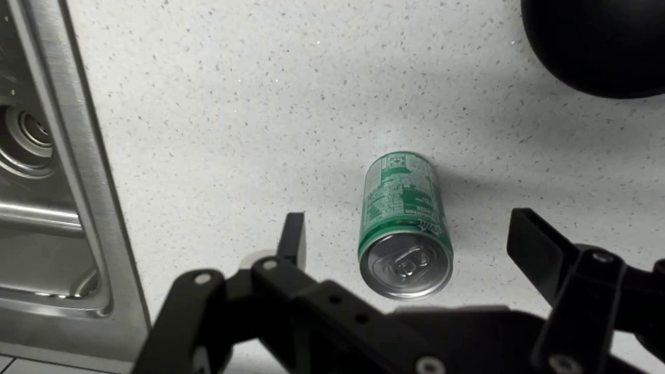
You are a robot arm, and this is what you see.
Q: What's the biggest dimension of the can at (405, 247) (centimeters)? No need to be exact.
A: approximately 11 cm
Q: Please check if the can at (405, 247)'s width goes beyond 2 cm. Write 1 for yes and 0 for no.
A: 1
